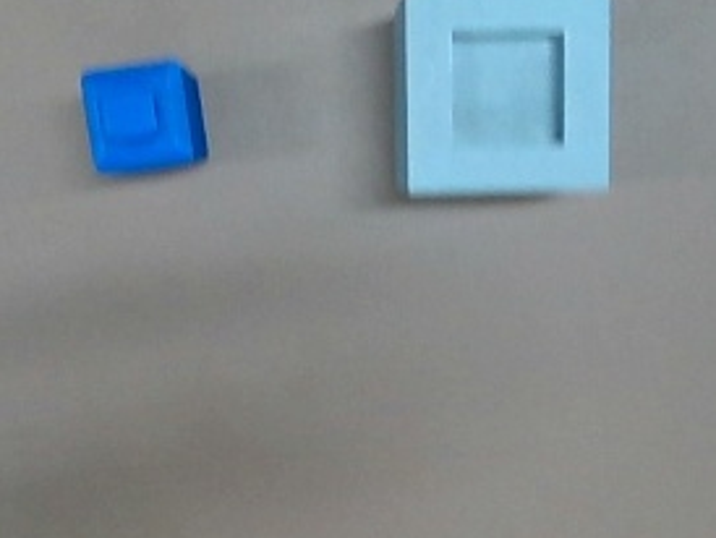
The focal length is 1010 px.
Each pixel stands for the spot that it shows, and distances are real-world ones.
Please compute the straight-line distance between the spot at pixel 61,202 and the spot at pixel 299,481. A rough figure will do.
Approx. 19 centimeters.
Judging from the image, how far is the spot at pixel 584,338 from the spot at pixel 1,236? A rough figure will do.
Approx. 31 centimeters.
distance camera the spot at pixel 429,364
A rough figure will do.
Approx. 54 centimeters.
